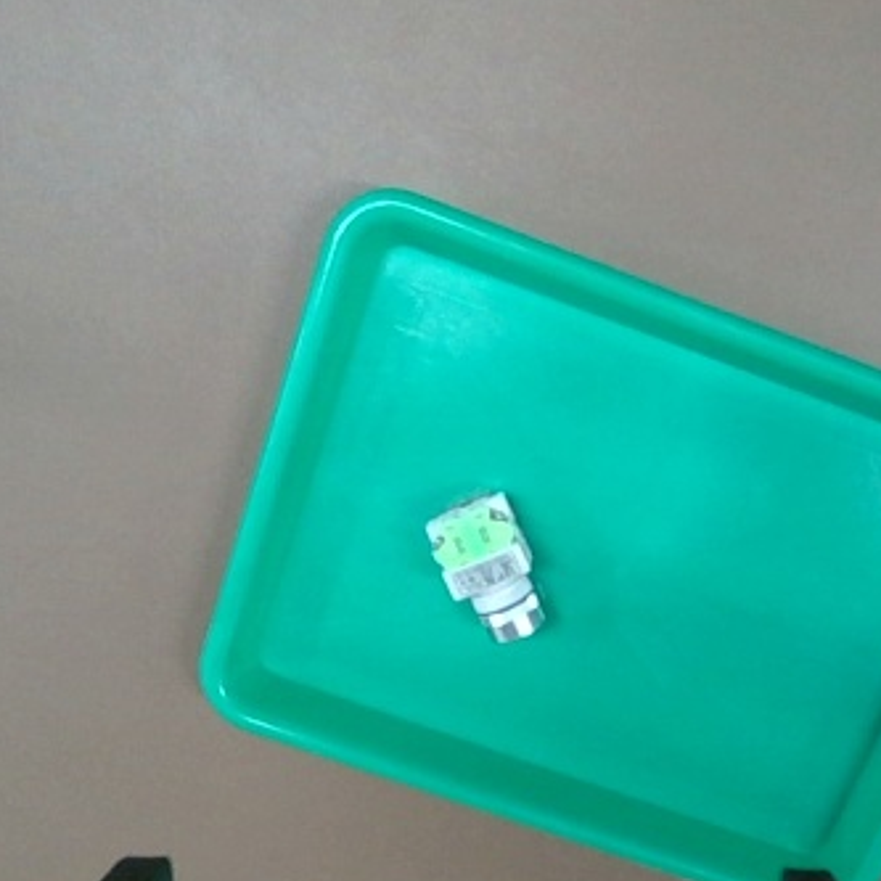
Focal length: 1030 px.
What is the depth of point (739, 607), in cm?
48.3
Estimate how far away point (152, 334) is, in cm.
45.4
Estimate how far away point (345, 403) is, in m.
0.461
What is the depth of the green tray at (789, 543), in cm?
47.5
